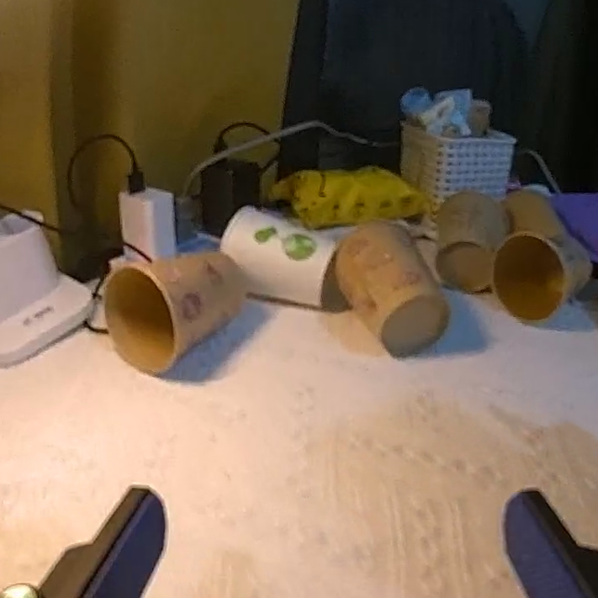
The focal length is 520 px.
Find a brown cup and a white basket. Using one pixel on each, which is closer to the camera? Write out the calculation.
Brown cup: pixel (387, 283), depth ~ 33.5 cm
White basket: pixel (439, 166), depth ~ 48.3 cm
Comparison: 33.5 < 48.3
Closer: brown cup
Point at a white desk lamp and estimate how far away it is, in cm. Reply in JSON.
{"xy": [13, 299], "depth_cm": 33.9}
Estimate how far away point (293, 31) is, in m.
0.404
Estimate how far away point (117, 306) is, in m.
0.326
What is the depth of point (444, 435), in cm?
29.2
